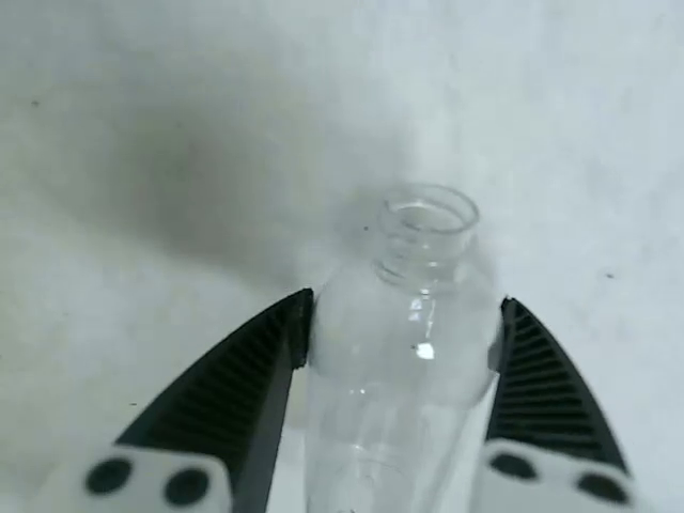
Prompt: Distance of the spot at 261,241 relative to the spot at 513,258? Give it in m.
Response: 0.069 meters.

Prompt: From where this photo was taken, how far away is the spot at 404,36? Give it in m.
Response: 0.106 meters.

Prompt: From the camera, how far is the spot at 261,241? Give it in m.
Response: 0.135 meters.

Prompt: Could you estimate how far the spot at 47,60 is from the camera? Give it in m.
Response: 0.114 meters.

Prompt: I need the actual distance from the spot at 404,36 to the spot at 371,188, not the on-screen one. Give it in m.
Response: 0.036 meters.

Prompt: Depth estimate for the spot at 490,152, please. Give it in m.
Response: 0.114 meters.

